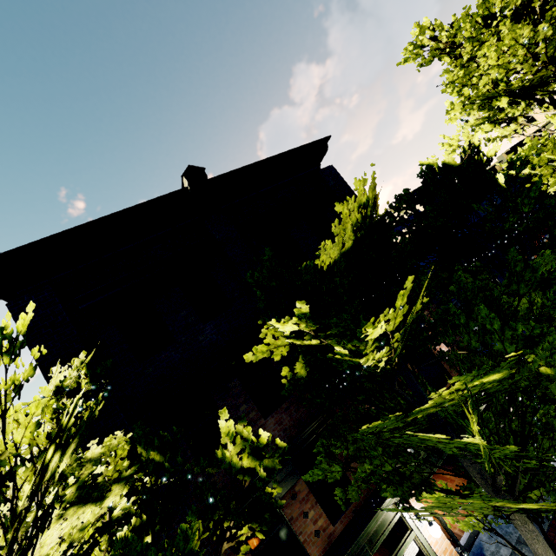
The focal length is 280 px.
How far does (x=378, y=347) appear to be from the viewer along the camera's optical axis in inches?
195

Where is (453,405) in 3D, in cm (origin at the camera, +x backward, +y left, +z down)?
(-406, -257, 186)

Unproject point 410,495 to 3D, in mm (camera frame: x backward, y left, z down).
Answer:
(-4609, -2197, 3608)

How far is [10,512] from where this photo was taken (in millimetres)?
3402

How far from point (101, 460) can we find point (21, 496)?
1.46 m

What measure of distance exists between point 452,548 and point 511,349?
23.2 feet

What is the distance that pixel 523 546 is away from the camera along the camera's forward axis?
25.8 feet

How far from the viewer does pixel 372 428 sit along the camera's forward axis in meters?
3.97

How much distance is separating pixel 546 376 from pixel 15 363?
287 inches

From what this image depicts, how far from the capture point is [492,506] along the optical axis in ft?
12.5

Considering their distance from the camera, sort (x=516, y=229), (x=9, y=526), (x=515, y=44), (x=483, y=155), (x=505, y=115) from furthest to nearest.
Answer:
(x=505, y=115), (x=515, y=44), (x=483, y=155), (x=516, y=229), (x=9, y=526)

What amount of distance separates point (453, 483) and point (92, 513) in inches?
494

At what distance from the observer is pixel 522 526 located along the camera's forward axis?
15.1 feet

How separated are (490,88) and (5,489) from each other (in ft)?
61.6

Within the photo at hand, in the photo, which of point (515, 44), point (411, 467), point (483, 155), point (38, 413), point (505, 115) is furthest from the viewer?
point (505, 115)

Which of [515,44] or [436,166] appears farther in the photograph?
[515,44]

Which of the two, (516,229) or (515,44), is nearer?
(516,229)

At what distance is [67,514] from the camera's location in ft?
13.0

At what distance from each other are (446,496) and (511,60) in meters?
16.0

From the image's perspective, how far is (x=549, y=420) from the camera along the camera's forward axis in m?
4.50

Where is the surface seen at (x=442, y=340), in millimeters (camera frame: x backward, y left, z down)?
(-5383, -3188, 1203)

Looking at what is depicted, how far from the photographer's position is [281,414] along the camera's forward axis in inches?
294

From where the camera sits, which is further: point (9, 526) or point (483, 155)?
point (483, 155)
